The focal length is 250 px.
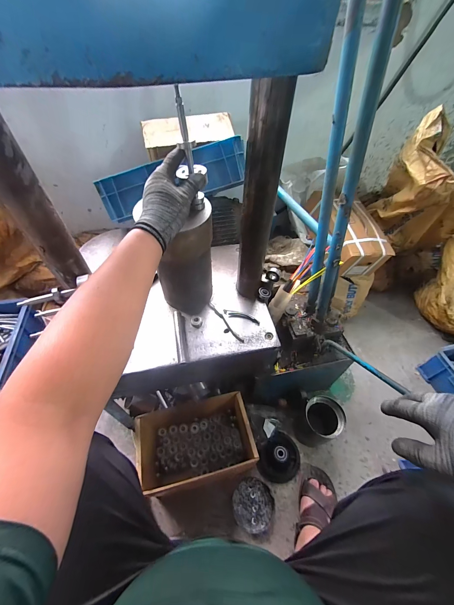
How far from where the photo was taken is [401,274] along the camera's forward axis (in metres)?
1.244

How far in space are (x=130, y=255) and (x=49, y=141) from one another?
0.831 m

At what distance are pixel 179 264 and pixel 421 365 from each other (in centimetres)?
110.6

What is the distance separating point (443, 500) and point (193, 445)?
66.3 cm

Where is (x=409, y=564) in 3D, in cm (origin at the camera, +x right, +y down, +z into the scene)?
(25.1, 36.1, 34.5)

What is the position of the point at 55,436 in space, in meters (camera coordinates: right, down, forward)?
(-0.152, 0.120, 0.223)

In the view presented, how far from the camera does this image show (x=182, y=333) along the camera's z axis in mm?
598

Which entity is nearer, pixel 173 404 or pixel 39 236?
pixel 39 236

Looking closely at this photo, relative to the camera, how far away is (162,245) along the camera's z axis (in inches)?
15.14

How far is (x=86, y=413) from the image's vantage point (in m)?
0.258

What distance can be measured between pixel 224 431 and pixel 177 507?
24.3 cm

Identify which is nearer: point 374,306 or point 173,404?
point 173,404

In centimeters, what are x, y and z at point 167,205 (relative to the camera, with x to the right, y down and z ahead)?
(-9.0, -14.8, 38.2)

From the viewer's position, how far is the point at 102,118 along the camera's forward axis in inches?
32.55

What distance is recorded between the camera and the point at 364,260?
38.18 inches

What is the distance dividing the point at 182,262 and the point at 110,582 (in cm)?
53.1

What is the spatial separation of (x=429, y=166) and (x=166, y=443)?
123.9 cm

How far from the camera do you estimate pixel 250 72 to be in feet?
0.939

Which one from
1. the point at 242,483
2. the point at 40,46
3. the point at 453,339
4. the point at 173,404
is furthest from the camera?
the point at 453,339

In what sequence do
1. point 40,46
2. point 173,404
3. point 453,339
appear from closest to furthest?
point 40,46 < point 173,404 < point 453,339

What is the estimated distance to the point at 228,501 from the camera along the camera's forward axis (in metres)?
0.751

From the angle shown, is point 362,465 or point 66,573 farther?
point 362,465

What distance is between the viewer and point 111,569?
38.6 cm
